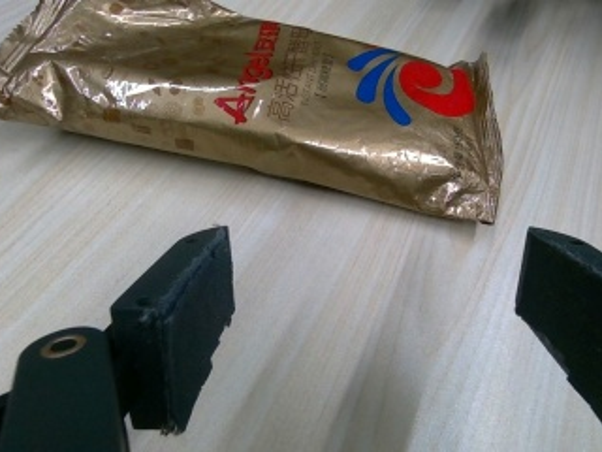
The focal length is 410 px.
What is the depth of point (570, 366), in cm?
8.0
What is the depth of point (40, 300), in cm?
12.8
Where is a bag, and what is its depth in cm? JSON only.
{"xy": [253, 104], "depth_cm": 15.4}
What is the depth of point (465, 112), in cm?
17.3
